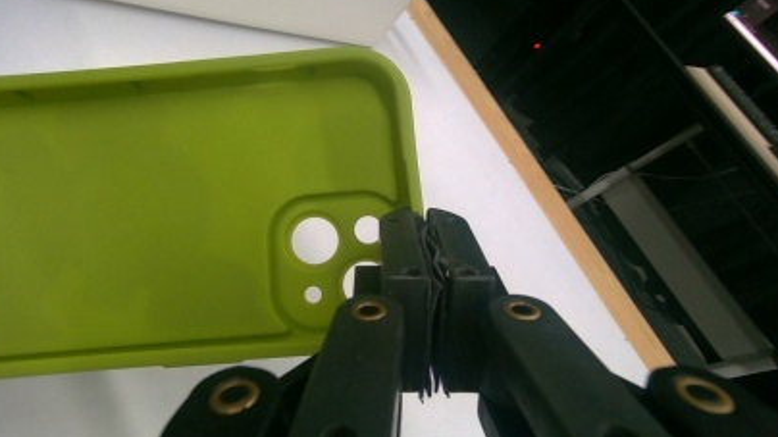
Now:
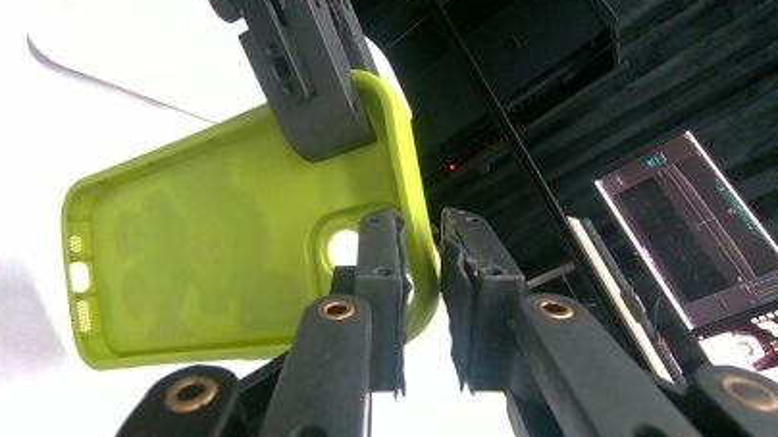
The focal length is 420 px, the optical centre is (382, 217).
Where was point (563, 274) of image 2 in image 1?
[688, 140]
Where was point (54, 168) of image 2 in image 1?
hidden
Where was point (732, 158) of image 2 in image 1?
out of view
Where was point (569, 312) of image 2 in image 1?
on the gripper
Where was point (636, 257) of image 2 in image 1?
out of view
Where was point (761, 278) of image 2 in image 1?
out of view
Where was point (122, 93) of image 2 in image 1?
[116, 9]
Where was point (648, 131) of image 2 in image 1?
out of view
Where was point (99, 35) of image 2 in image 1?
out of view
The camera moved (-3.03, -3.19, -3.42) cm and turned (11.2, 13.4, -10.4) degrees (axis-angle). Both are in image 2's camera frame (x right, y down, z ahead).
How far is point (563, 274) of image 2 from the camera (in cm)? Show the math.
Same point in image 1: (688, 140)
Lens distortion: small
Without the rotation = (688, 140) rotated by (-11.2, -13.4, 10.4) degrees = (557, 268)
Parallax in x = 557 − 563 = -6 px, too small to triangulate
Estimated depth ≈ 161.4 cm
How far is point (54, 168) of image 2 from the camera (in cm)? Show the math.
Same point in image 1: hidden, so can't triangulate
Estimated depth ≈ 21.1 cm
